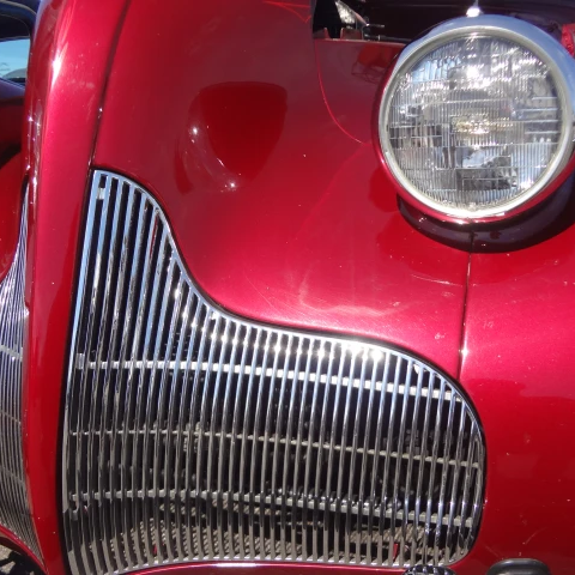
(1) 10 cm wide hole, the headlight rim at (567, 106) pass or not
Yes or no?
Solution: no
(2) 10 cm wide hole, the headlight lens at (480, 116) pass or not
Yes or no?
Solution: no
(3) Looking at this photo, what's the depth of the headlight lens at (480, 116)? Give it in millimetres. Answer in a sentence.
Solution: The headlight lens at (480, 116) has a depth from the camera of 1021 mm.
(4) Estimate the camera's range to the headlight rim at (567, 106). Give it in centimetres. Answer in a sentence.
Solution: Along the camera's viewing axis, the headlight rim at (567, 106) is 98.9 cm out.
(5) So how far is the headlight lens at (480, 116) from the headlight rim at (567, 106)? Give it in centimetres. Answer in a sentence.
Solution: Measured point to point, the headlight lens at (480, 116) and the headlight rim at (567, 106) are 7.8 cm apart.
